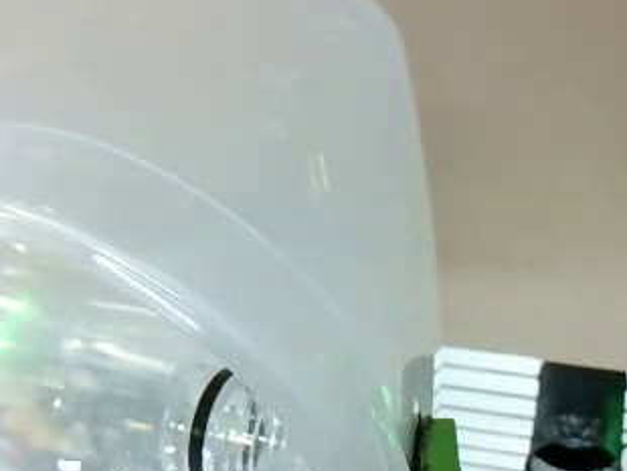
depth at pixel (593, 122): 313 millimeters
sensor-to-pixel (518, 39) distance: 303 millimeters
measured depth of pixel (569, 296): 377 millimeters
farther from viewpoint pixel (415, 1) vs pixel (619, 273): pixel (619, 273)
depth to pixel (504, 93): 321 millimeters
